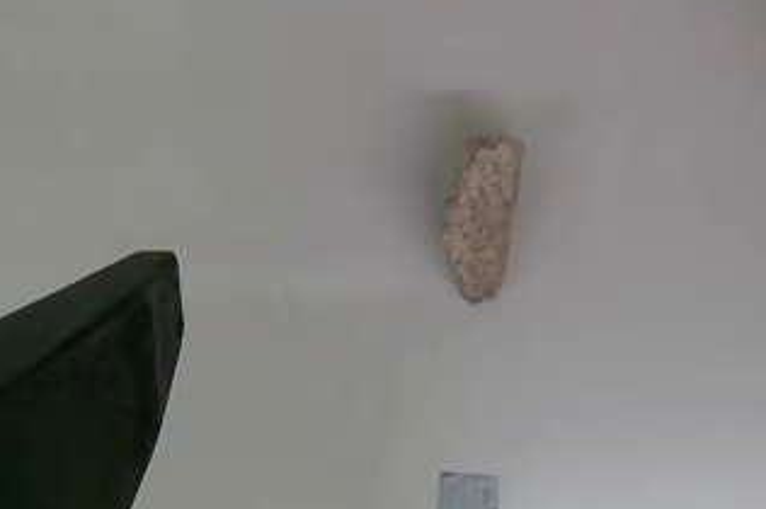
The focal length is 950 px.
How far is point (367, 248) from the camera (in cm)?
39.6
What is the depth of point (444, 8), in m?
0.396
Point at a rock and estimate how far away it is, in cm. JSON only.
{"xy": [476, 236], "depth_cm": 36.6}
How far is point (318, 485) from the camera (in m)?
0.396
